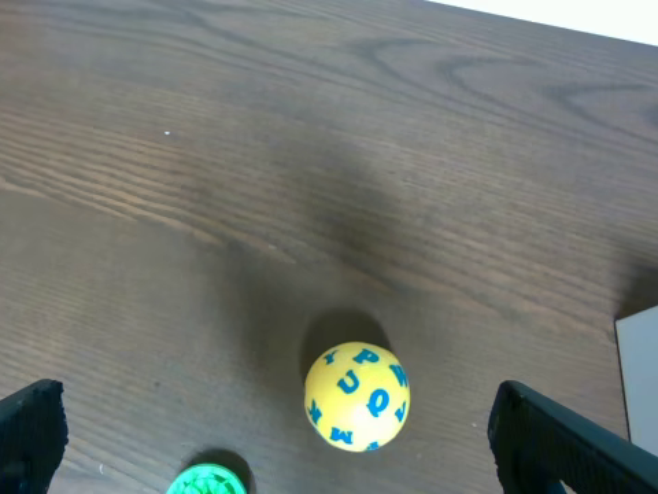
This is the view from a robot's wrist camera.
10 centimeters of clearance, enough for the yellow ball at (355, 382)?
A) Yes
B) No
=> A
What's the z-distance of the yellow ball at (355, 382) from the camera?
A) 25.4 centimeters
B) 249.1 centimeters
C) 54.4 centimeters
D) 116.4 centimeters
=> A
